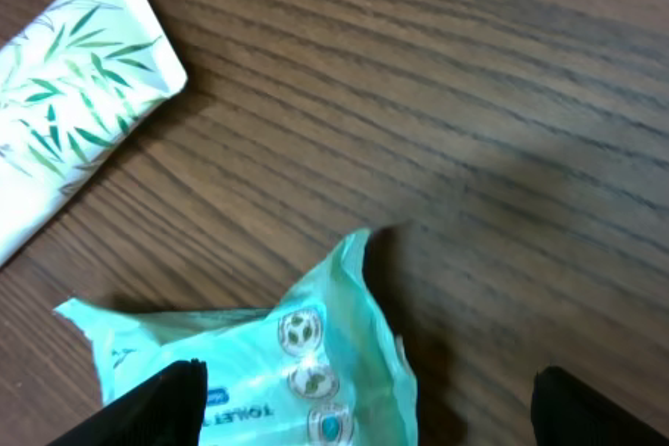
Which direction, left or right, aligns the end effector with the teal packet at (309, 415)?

The answer is left.

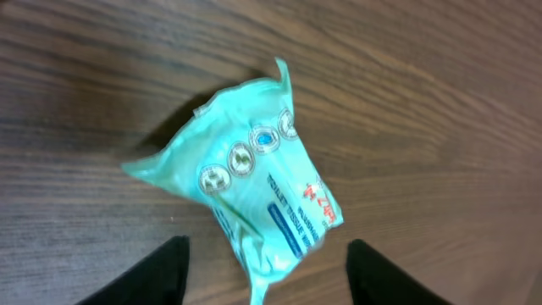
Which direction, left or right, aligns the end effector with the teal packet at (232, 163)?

The answer is left.

